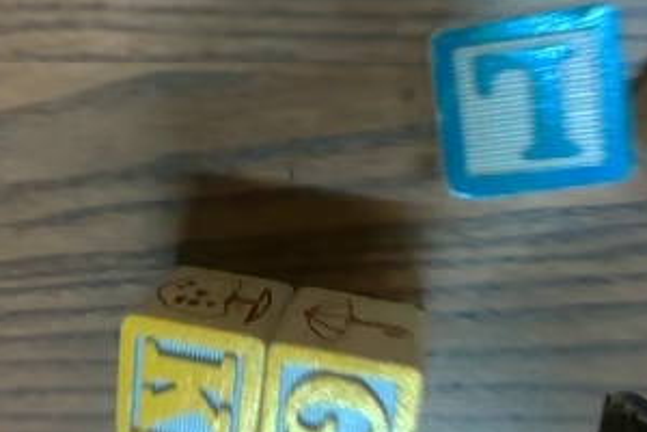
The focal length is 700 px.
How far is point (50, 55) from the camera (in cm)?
16.3
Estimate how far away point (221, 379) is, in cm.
13.7
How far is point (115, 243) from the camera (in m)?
0.170
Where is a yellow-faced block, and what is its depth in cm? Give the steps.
Position in the image: (343, 366)
Edge pixels: (266, 381), (420, 404)
Size in pixels = √((420 - 266)² + (404 - 381)²) = 156 px
Real size ≈ 2.9 cm
Depth = focal length · real size / size in pixels = 700 · 2.9 / 156 = 13.0 cm
